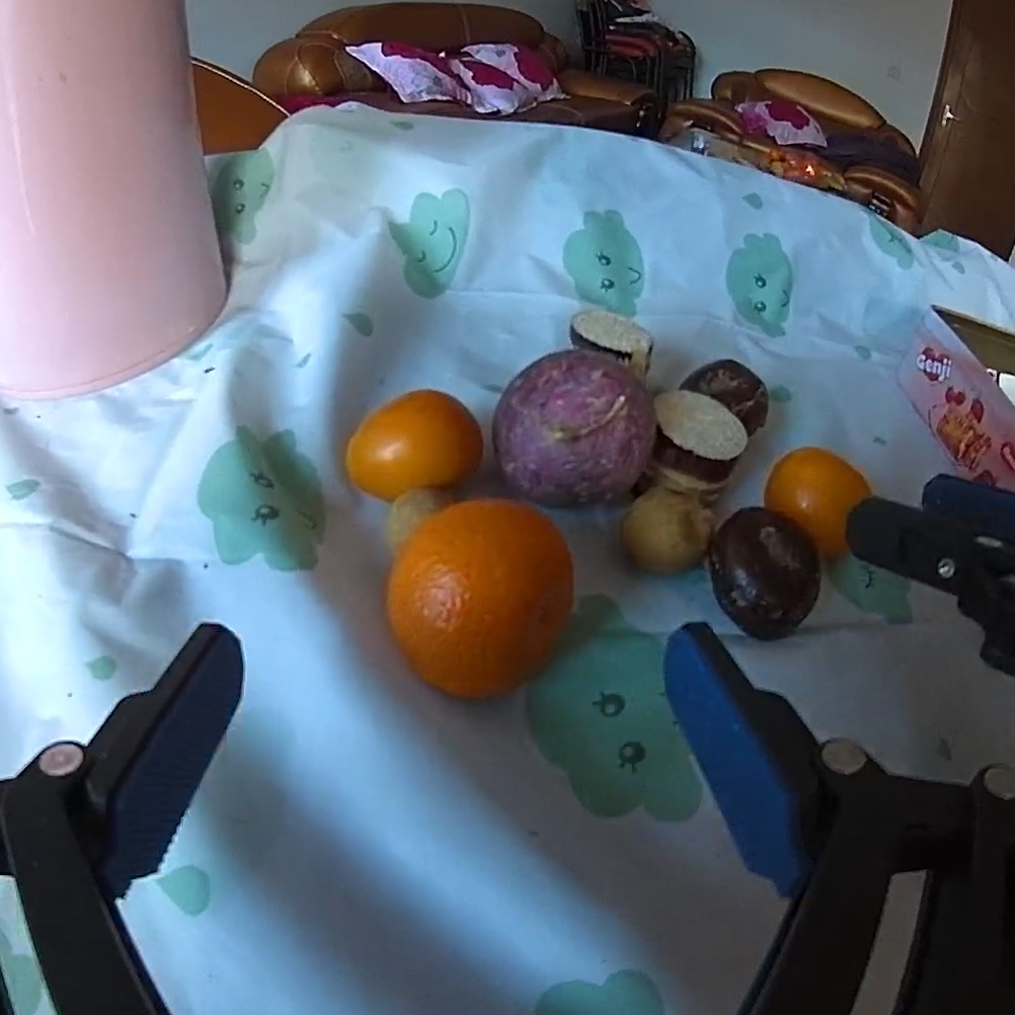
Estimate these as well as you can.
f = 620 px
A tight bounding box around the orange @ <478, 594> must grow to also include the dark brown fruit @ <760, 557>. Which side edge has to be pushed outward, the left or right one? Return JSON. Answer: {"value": "right"}
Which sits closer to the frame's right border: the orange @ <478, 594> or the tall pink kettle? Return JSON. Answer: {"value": "the orange"}
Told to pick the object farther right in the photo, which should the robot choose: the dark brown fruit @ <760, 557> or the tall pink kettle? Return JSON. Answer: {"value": "the dark brown fruit"}
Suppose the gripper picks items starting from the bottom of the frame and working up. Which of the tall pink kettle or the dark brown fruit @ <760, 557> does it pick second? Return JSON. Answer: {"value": "the tall pink kettle"}
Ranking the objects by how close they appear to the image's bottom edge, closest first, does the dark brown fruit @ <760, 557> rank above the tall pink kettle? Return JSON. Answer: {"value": "yes"}
